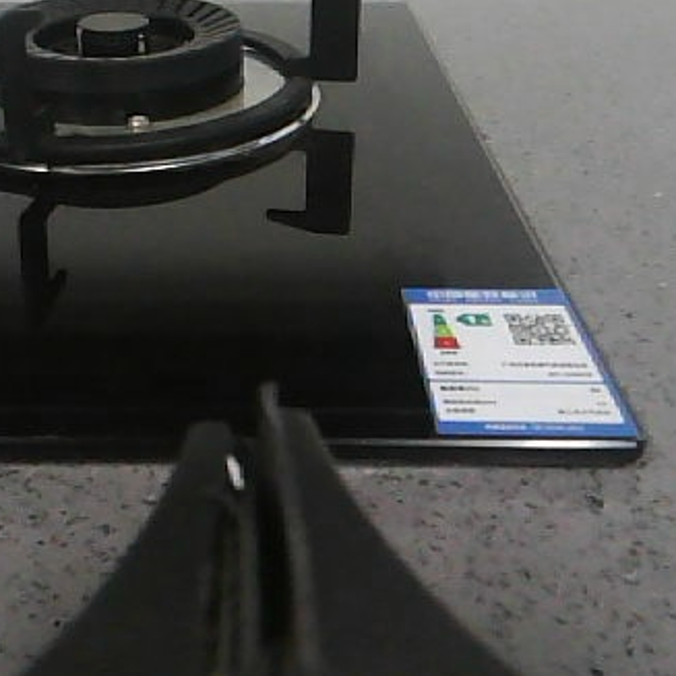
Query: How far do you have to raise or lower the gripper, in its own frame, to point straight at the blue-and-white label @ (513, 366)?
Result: 5.4 cm down
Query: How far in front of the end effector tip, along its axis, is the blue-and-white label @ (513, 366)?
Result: 13.0 cm
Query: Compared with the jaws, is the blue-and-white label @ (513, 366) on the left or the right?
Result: right
